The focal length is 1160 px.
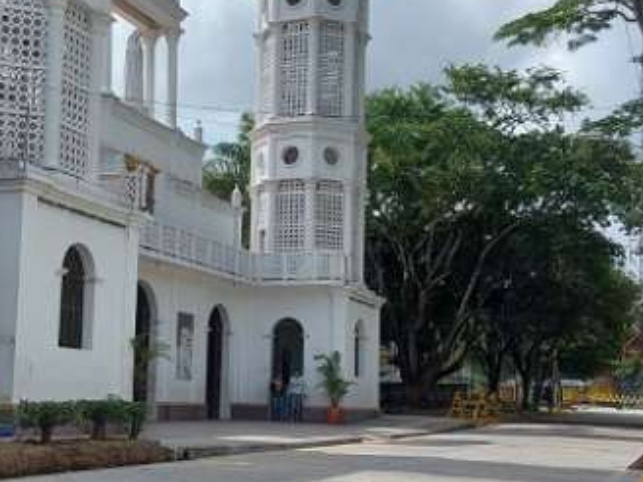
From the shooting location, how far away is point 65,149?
20.1 meters

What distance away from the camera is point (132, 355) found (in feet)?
72.8

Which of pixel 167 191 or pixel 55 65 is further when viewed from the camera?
pixel 167 191

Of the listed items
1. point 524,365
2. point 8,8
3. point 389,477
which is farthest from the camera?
point 524,365

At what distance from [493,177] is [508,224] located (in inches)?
107

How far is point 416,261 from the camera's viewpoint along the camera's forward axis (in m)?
43.3

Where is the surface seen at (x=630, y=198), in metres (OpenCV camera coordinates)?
(10.50, -1.43, 41.04)

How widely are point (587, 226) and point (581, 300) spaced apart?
4.57 metres

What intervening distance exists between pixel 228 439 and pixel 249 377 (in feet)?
39.8

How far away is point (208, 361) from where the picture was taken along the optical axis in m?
32.8

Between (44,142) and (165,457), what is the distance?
5.95m

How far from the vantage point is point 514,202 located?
4149 centimetres

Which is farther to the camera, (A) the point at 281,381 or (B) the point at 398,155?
(B) the point at 398,155

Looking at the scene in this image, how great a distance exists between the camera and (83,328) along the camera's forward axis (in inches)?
811

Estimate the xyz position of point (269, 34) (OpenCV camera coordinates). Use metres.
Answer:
(-1.56, -6.15, 34.71)

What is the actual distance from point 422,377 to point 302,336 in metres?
11.5

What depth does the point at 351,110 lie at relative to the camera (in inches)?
1352

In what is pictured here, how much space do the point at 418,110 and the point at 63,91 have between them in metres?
23.8

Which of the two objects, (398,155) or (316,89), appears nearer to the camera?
(316,89)

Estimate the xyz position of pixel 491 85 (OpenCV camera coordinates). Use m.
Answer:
(5.81, -5.37, 41.01)

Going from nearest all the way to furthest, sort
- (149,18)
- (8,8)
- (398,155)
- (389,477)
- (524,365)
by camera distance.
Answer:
(389,477) < (8,8) < (149,18) < (398,155) < (524,365)

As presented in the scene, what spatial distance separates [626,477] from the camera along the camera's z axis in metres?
17.5

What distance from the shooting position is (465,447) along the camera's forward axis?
76.7ft
